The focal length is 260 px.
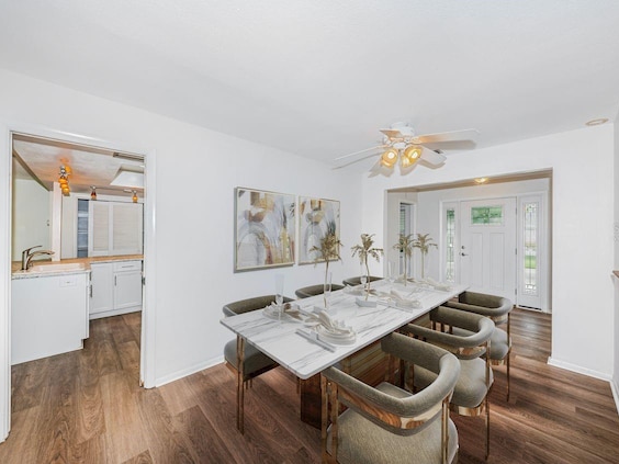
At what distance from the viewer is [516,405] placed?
2.07 metres

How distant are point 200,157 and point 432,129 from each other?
7.69 ft

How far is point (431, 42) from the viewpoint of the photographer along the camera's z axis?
1386 mm

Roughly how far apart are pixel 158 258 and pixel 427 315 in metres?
2.57

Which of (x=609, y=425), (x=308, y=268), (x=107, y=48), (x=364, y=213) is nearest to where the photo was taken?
(x=107, y=48)

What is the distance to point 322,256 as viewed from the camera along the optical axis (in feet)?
12.7

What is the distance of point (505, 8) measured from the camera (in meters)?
1.16

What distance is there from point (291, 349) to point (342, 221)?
299 cm

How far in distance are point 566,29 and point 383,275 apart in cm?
356

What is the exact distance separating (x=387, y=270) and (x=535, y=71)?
2927 millimetres

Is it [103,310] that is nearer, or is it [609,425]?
[609,425]

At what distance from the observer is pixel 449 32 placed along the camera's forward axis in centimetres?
131

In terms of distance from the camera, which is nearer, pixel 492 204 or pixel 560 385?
pixel 560 385

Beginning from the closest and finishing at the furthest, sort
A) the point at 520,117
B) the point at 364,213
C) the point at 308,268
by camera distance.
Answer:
the point at 520,117 → the point at 308,268 → the point at 364,213

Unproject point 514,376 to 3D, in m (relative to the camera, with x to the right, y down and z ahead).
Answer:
(1.97, 1.39, 2.48)

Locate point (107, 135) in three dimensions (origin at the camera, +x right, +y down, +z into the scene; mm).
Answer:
(-1624, -776, 2144)

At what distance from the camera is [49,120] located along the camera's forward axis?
6.30 feet

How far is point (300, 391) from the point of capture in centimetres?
215

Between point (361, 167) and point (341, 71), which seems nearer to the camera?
point (341, 71)

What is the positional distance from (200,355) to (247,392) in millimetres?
703

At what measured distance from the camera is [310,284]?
3735mm

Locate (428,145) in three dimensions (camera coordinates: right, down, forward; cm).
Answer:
(129, -93, 280)

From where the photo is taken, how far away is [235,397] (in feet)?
7.36
